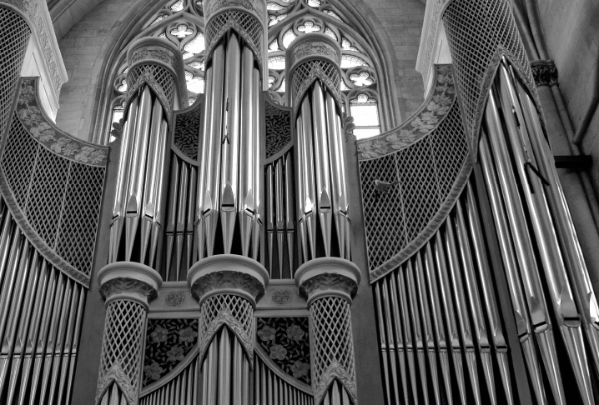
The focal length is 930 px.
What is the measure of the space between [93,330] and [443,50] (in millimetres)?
5259

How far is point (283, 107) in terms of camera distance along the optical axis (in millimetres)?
9766

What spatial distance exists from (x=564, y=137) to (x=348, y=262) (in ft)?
12.9

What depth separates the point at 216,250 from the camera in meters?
7.85

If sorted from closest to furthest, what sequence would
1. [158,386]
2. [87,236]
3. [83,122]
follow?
[158,386], [87,236], [83,122]

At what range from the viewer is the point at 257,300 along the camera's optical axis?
7728 millimetres

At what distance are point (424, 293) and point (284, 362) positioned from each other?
4.85 feet

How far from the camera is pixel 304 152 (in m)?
8.98

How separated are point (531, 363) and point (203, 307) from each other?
2596mm

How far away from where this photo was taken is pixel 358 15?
1440 centimetres

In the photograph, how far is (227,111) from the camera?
9.07 m

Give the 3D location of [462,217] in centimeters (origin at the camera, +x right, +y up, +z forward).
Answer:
(149, -15, 864)

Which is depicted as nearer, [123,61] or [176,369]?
[176,369]

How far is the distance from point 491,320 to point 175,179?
10.9ft

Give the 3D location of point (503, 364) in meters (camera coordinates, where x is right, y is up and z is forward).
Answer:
(1.64, -1.30, 7.52)

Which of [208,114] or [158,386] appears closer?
[158,386]

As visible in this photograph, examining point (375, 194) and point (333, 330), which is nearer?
point (333, 330)

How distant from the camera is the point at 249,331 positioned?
24.1 ft

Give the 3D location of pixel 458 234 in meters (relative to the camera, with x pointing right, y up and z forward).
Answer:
(1.44, -0.30, 8.55)

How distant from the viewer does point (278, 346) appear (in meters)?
7.69

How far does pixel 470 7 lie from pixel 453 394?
4.28m

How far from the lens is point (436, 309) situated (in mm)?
8059

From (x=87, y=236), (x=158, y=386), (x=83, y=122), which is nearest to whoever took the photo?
(x=158, y=386)
